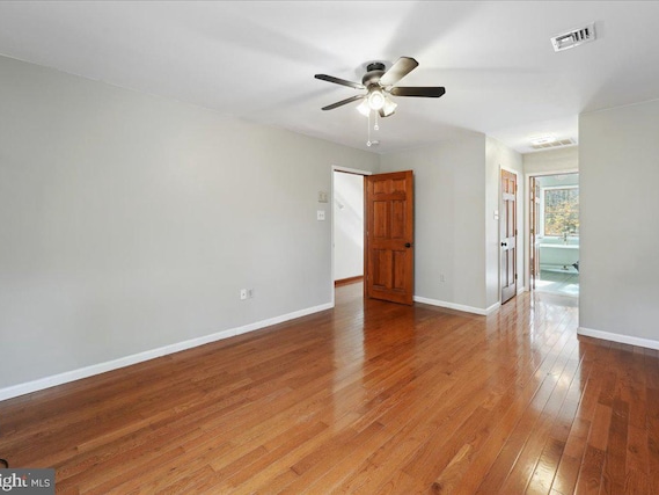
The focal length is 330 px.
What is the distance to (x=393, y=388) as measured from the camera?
256cm

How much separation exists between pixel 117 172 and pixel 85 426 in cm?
202

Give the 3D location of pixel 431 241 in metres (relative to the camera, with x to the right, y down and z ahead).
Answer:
(1.62, -0.09, 5.10)

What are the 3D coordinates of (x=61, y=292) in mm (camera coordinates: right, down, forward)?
(-2165, 366, 2782)

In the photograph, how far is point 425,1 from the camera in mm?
1813

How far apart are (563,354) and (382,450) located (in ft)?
7.66

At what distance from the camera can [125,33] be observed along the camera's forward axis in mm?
2221

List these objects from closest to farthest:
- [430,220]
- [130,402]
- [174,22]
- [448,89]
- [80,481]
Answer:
[80,481] → [174,22] → [130,402] → [448,89] → [430,220]

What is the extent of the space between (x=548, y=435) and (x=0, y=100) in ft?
14.3

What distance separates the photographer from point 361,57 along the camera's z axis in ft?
7.99

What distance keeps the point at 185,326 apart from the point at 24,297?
4.21 feet

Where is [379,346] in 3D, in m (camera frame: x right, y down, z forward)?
(0.54, 1.04, 3.46)

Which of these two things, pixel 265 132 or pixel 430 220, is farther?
pixel 430 220

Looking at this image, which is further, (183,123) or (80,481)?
(183,123)

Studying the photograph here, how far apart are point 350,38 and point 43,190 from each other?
261 cm

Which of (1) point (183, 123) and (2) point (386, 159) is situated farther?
(2) point (386, 159)

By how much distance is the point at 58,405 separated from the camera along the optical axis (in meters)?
2.49

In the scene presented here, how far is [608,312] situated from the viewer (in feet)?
11.3

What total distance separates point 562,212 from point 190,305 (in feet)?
30.7

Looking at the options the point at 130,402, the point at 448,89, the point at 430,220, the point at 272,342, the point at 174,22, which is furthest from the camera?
the point at 430,220

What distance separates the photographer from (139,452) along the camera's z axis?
6.39 ft

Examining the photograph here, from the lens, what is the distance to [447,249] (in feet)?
16.1

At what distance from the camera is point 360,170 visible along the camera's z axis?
5390 mm
